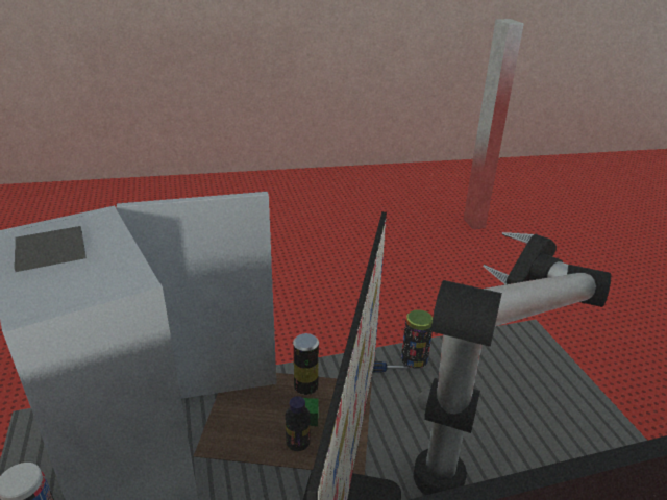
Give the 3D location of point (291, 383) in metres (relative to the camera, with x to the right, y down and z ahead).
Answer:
(-0.093, 0.296, 1.244)

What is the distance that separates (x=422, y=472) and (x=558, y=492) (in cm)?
52.5

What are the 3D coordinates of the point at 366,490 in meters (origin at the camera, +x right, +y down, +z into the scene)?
(0.059, 0.432, 1.011)

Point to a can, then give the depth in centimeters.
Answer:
[305, 364], 116.4 centimeters

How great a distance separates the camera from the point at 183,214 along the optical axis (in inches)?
38.48

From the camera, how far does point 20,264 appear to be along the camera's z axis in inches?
30.69

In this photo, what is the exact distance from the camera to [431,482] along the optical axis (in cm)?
100.1

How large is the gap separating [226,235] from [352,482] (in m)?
0.504

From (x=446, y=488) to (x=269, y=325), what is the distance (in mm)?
452

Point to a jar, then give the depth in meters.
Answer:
(417, 339), 1.244 meters

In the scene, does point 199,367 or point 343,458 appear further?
point 199,367

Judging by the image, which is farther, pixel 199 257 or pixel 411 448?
pixel 411 448

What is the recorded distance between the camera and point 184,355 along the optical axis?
113.9 cm

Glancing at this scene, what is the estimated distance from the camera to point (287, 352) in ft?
8.866

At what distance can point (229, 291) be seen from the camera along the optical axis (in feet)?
3.552

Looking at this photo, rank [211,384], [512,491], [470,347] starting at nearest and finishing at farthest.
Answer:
[512,491] → [470,347] → [211,384]

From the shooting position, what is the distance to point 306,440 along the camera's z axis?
1087mm

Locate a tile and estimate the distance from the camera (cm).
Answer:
[49, 248], 81.6 cm

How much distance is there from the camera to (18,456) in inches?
42.12

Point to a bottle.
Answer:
(297,425)

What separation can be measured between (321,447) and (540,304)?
19.64 inches
